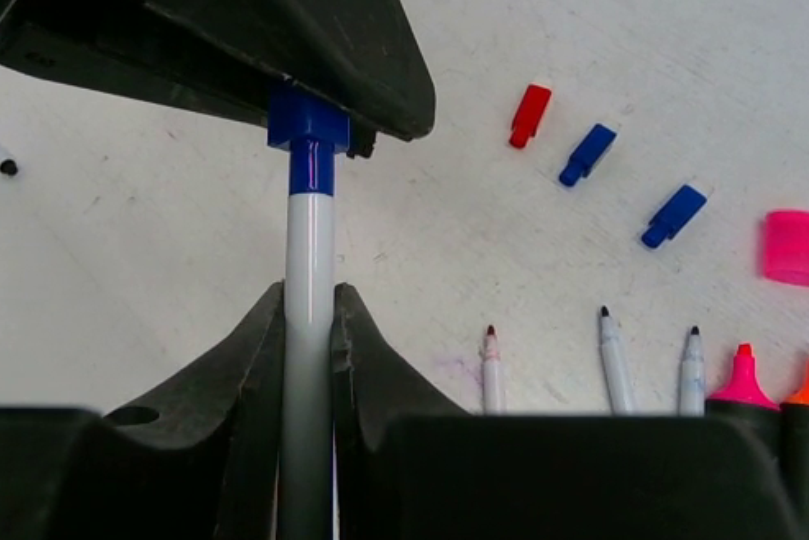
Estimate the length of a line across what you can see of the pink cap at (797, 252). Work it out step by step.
Physical size ~ 3.3 cm
Edge pixels: (797, 210), (797, 284)
Apparent size = 284 - 210 = 74 px
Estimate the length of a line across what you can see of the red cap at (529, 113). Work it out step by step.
Physical size ~ 3.6 cm
Edge pixels: (515, 147), (541, 86)
Apparent size = sqrt((541 - 515)**2 + (147 - 86)**2) = 66 px
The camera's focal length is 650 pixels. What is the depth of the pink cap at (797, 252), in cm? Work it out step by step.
Depth = focal length * physical size / apparent size = 650 * 3.3 / 74 = 29.0 cm
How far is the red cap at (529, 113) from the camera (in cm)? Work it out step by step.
Depth = focal length * physical size / apparent size = 650 * 3.6 / 66 = 35.5 cm
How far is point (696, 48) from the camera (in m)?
0.343
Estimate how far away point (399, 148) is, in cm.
34.6
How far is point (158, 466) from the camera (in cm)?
4.5
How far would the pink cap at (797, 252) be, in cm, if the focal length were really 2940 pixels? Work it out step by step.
Depth = focal length * physical size / apparent size = 2940 * 3.3 / 74 = 131.1 cm
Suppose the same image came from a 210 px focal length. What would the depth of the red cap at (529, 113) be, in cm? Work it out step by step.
Depth = focal length * physical size / apparent size = 210 * 3.6 / 66 = 11.5 cm
